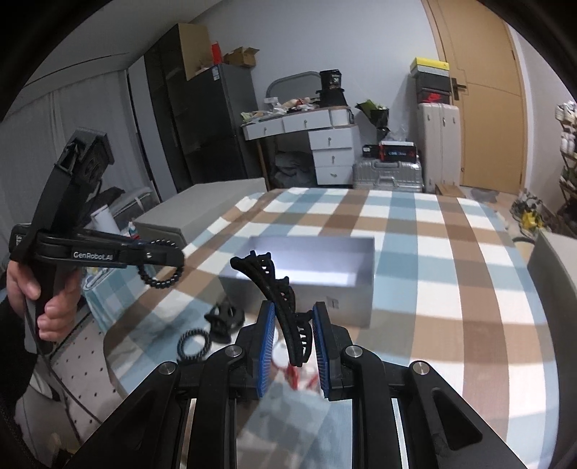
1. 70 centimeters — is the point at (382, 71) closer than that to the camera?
No
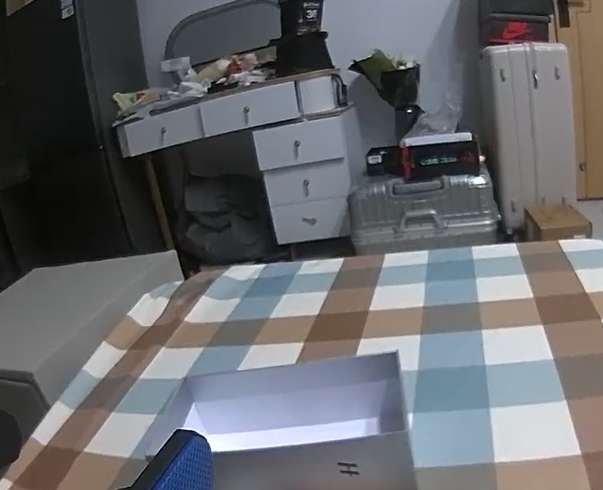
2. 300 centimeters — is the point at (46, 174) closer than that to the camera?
Yes
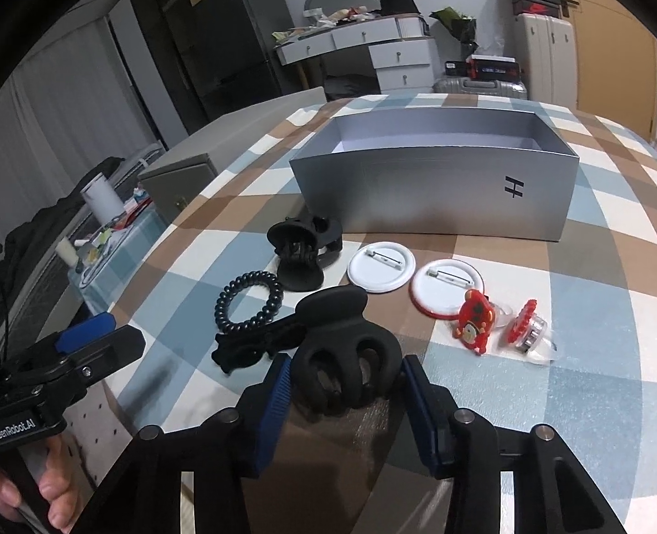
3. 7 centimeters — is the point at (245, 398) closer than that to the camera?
No
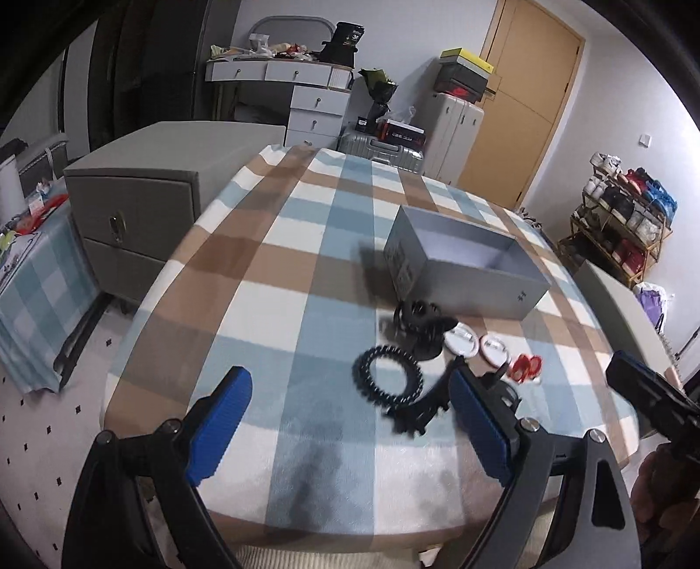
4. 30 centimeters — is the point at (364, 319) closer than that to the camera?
Yes
